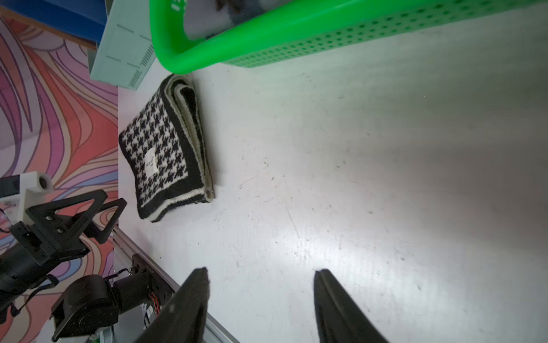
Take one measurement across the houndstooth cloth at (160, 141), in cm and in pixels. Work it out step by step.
True size: about 16.9 cm
Opposite edges: (152, 96), (173, 208)
Size in the image = sqrt((173 - 152)^2 + (208 - 96)^2) = 114 px
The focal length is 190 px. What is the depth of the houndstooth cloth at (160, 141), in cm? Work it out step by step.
Distance = focal length * true size / size in the image = 190 * 16.9 / 114 = 28.2 cm
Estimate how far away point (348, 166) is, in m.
0.174
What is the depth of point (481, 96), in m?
0.123
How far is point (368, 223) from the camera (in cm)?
16.4
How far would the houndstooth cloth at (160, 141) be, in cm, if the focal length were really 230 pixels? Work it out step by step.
Distance = focal length * true size / size in the image = 230 * 16.9 / 114 = 34.1 cm
